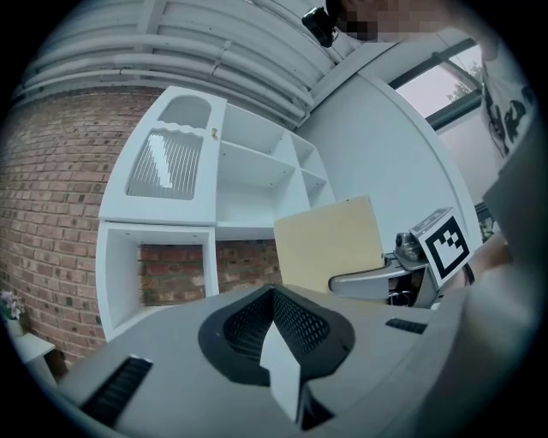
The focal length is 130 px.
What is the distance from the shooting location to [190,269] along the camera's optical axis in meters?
0.494

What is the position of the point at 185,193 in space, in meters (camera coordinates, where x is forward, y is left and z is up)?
(0.295, 0.232, 0.067)

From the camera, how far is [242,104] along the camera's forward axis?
1027 mm

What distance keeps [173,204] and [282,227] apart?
0.270 m

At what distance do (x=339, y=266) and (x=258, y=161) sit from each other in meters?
0.536

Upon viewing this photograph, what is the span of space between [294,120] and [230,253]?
148.8 centimetres

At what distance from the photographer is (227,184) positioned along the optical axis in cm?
64.6

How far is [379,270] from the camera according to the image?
0.130 meters

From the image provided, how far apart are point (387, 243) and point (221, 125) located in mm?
1154

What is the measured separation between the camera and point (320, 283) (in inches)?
7.29

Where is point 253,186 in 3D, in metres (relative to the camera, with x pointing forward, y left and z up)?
(0.741, 0.121, 0.196)

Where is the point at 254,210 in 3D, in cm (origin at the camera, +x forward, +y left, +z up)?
(69.8, 10.8, 4.6)

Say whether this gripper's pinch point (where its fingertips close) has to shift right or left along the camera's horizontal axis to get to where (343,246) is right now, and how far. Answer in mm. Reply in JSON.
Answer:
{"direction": "right", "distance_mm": 91}

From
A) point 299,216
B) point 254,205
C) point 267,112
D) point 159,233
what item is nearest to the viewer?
point 299,216

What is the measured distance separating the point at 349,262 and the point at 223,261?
0.579m

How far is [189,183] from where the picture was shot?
30.9cm

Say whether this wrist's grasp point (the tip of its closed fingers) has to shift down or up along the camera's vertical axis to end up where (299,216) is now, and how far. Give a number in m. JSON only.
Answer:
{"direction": "up", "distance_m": 0.059}

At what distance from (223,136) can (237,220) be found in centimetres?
52.8

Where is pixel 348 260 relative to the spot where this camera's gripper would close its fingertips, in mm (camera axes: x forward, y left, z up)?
(55, -96, -5)

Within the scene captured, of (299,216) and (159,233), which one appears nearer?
(299,216)

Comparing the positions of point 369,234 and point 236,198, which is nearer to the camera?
point 369,234

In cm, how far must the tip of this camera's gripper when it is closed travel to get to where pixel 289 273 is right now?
12.0

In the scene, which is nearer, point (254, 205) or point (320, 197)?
point (254, 205)

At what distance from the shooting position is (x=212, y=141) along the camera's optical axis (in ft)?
1.253

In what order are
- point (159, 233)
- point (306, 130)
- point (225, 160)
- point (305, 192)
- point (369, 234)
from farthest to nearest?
1. point (306, 130)
2. point (305, 192)
3. point (225, 160)
4. point (159, 233)
5. point (369, 234)

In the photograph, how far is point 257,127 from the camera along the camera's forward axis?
0.677 meters

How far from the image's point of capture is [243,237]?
544mm
